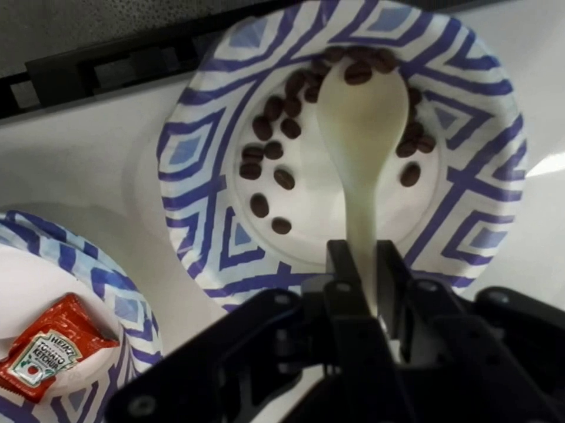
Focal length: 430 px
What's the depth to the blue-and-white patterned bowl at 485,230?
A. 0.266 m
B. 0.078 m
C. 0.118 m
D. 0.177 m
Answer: D
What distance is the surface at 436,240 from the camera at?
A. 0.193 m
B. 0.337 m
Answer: A
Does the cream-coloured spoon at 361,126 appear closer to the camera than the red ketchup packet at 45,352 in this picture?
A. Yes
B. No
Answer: A
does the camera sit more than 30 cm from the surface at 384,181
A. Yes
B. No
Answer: B
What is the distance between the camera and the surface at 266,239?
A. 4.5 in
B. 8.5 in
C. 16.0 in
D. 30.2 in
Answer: B
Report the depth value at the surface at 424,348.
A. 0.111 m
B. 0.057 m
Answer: A
